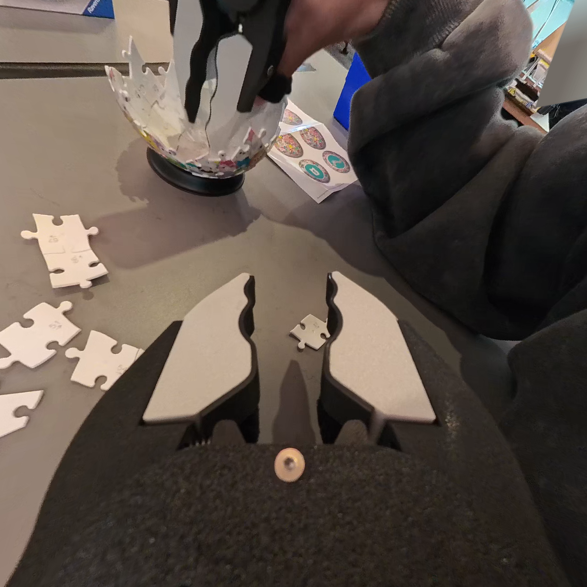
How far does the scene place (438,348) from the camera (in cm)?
25.7

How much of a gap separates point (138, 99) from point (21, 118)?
0.090 metres

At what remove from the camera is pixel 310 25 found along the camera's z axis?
0.547ft

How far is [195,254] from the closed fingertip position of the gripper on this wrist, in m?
0.099

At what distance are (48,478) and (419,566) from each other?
0.526 feet

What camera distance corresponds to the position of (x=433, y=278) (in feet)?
0.871

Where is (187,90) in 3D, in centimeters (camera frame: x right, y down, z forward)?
(-8.9, -17.0, 20.6)

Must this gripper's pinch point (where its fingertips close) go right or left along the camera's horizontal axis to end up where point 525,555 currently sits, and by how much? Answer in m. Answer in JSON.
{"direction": "right", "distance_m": 0.040}

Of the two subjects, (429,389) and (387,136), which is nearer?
(429,389)

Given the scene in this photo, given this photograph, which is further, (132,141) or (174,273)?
(132,141)

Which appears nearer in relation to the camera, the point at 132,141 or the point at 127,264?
the point at 127,264

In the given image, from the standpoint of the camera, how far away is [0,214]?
0.159m

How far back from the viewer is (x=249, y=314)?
0.099 meters

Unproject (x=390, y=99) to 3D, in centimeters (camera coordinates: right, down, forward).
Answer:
(8.0, -16.0, 20.4)

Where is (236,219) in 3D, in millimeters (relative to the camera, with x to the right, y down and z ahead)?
(-54, -70, 234)

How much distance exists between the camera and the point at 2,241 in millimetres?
153

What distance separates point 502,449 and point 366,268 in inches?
9.00

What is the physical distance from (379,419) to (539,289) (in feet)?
0.873

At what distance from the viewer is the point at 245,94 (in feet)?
0.587

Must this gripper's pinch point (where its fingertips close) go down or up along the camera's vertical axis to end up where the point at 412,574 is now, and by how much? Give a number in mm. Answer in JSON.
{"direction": "down", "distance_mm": 52}

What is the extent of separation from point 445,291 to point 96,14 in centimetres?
52.3

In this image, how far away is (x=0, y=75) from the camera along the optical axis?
0.208m

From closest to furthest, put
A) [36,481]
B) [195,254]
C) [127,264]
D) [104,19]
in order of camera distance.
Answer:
[36,481] < [127,264] < [195,254] < [104,19]

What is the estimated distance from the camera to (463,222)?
228 mm

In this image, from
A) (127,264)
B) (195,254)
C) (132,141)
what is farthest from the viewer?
(132,141)

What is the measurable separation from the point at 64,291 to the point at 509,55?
33.3 cm

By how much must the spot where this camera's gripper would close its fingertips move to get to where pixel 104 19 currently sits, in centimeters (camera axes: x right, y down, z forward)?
(-23.1, -32.8, 16.0)
